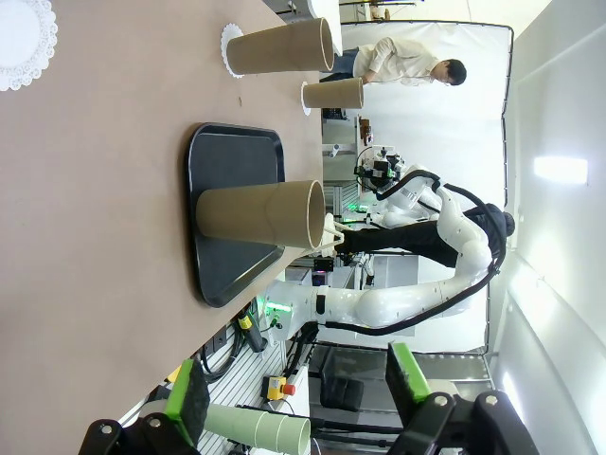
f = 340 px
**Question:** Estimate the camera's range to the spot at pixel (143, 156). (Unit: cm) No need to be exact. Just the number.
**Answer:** 34

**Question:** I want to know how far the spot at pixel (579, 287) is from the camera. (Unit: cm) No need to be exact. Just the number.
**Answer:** 201

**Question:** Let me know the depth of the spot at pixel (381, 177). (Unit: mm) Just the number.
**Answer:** 1142

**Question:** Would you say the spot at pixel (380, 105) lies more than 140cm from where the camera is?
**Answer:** yes

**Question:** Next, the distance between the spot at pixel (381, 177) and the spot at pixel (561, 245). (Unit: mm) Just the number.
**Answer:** 2323

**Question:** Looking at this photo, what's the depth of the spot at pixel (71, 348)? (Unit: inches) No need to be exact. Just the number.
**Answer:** 10

